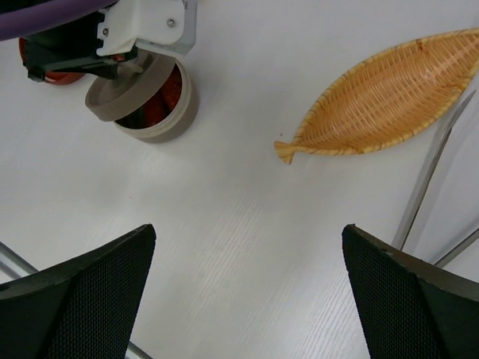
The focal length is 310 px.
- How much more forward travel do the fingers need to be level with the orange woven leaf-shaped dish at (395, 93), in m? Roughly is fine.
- 0.25 meters
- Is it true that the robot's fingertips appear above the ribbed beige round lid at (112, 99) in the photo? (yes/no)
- no
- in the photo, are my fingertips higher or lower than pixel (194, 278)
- higher
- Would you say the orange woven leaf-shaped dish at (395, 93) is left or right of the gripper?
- right
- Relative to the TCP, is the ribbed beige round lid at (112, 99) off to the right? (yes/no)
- no
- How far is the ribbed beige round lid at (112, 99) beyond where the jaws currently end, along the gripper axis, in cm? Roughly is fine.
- 20 centimeters
